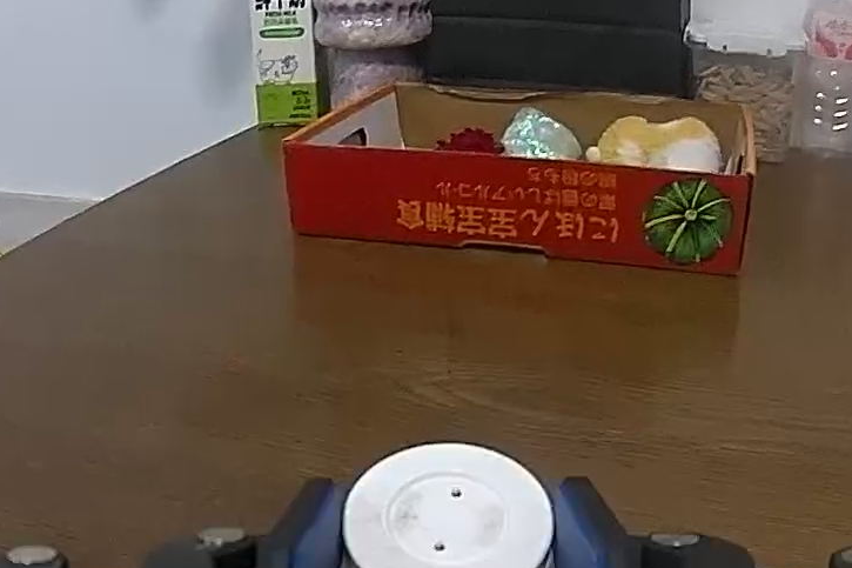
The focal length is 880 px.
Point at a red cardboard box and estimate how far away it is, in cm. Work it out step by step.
Pixel: (364, 173)
Opposite edges: (283, 148), (750, 190)
Apparent size = √((750 − 283)² + (190 − 148)²) = 469 px
Physical size ≈ 32.3 cm
Depth = focal length × physical size / apparent size = 880 × 32.3 / 469 = 60.6 cm
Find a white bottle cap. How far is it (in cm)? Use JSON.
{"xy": [449, 523], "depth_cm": 13.2}
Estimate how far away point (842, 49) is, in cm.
78.5
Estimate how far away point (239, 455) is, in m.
0.393
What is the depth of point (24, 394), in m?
0.444
